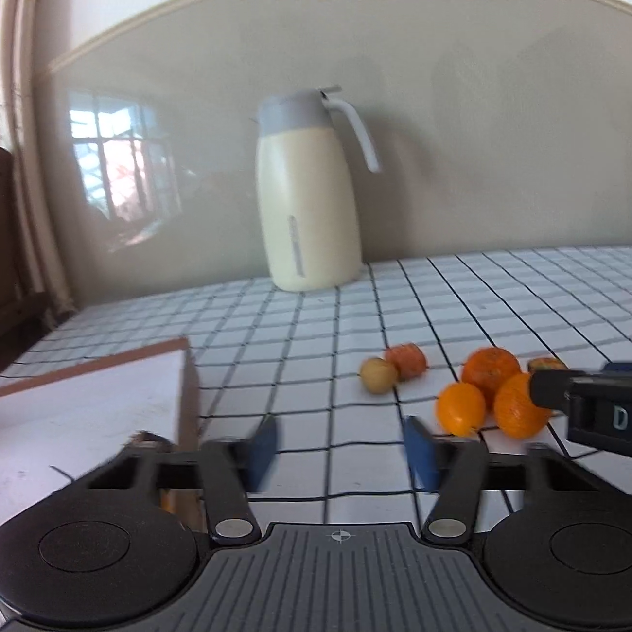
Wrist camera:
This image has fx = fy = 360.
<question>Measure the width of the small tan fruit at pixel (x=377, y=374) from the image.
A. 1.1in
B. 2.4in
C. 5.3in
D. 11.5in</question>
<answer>A</answer>
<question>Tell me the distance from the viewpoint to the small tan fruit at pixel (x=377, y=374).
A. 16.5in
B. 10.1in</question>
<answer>B</answer>
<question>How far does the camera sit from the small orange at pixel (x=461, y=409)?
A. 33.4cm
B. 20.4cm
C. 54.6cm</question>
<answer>B</answer>
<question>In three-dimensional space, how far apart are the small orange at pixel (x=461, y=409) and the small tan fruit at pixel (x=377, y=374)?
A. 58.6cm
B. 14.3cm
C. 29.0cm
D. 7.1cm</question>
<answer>D</answer>
